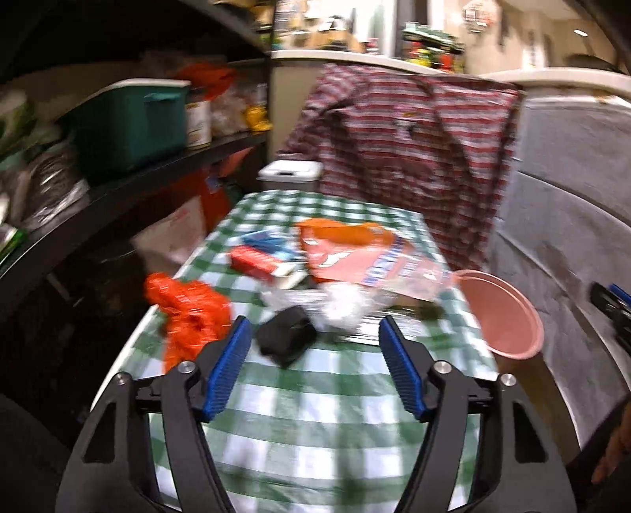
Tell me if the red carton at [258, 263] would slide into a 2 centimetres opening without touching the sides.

Nope

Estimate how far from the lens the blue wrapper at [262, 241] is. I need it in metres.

About 0.397 metres

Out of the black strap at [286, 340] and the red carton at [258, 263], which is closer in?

The black strap

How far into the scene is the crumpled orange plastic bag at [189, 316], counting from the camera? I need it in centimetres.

About 21.1 centimetres

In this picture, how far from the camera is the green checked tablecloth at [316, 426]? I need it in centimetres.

About 18.2 centimetres

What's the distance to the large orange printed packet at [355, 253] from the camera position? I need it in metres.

About 0.371 metres

